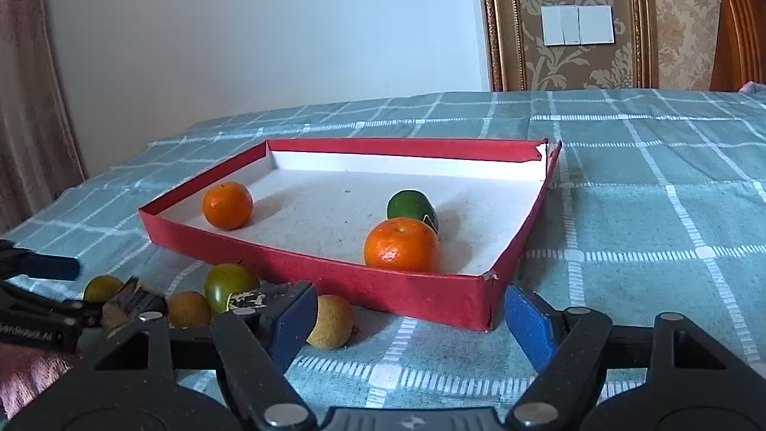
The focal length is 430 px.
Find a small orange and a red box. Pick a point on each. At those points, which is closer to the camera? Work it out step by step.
Small orange: pixel (402, 243), depth ≈ 23.4 cm
Red box: pixel (319, 195), depth ≈ 38.7 cm
Comparison: 23.4 < 38.7
Closer to the camera: small orange
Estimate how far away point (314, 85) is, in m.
0.994
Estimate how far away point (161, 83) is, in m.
0.979
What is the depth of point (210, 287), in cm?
22.7
